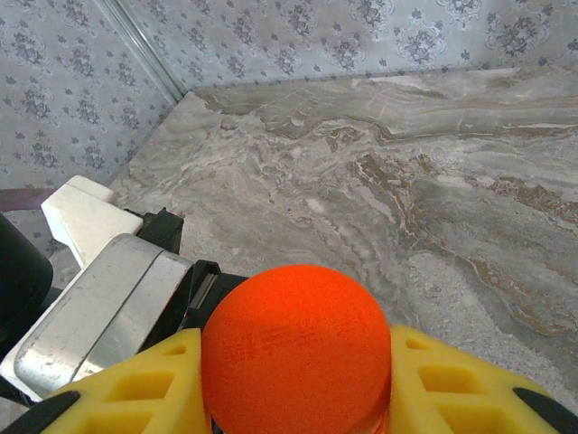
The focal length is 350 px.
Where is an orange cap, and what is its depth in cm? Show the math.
Position in the image: (295, 344)
Endpoints: (201, 349), (389, 349)
Apparent size = 389 - 201 = 188 px
True size ≈ 4.2 cm
Depth = focal length · true size / apparent size = 350 · 4.2 / 188 = 7.8 cm
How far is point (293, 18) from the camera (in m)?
0.55
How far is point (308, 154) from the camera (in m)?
0.50
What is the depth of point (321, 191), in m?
0.44
